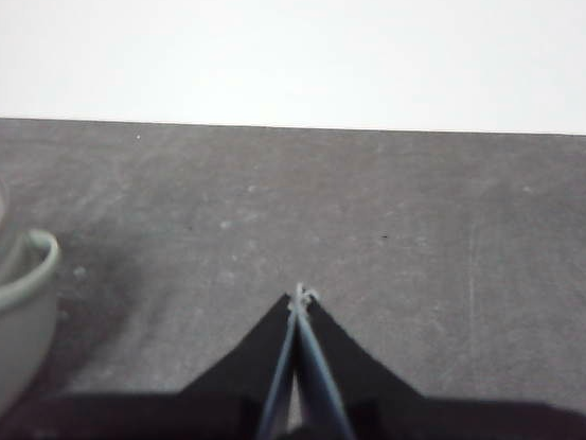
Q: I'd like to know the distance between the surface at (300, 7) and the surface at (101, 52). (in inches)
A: 12.5 inches
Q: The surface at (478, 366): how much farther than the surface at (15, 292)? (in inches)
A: 3.6 inches
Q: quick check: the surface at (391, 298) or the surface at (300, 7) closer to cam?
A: the surface at (391, 298)
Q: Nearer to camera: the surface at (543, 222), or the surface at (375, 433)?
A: the surface at (375, 433)
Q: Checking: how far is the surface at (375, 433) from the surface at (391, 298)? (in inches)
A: 16.2 inches
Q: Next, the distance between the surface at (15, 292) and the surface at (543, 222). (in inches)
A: 20.9 inches
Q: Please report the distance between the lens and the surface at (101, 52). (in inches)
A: 29.4 inches
